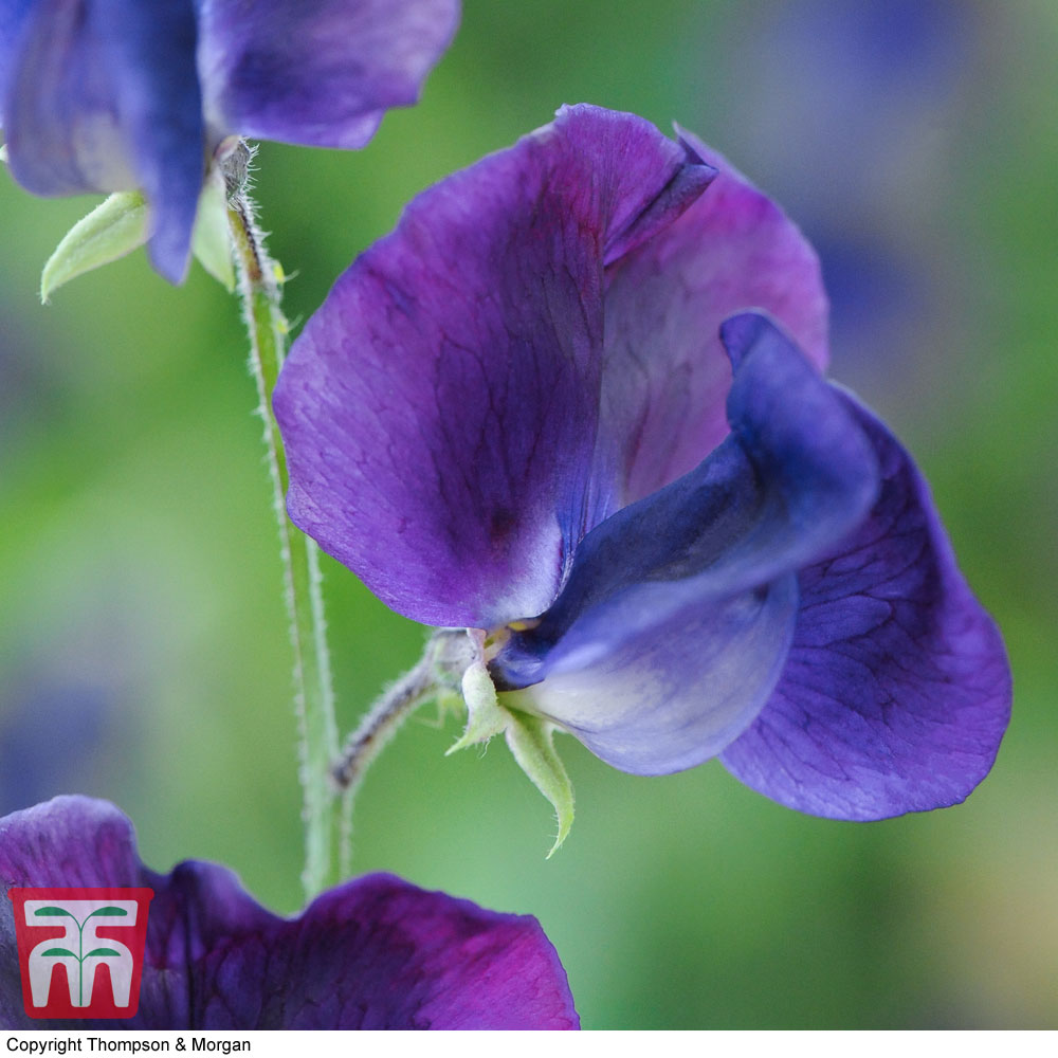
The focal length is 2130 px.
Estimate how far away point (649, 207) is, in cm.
11.5
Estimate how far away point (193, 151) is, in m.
0.100
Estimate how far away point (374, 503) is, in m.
0.107
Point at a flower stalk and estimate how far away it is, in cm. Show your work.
Position in the image: (291, 547)
Opposite edges: (243, 156), (328, 880)
Apparent size = sqrt((328 - 243)**2 + (880 - 156)**2) = 729 px
Physical size ~ 4.2 cm
Depth = focal length * physical size / apparent size = 2130 * 4.2 / 729 = 12.3 cm
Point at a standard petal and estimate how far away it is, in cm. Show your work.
Position in the image: (473, 374)
Opposite edges: (380, 594), (591, 107)
Apparent size = sqrt((591 - 380)**2 + (594 - 107)**2) = 531 px
Physical size ~ 2.7 cm
Depth = focal length * physical size / apparent size = 2130 * 2.7 / 531 = 10.8 cm
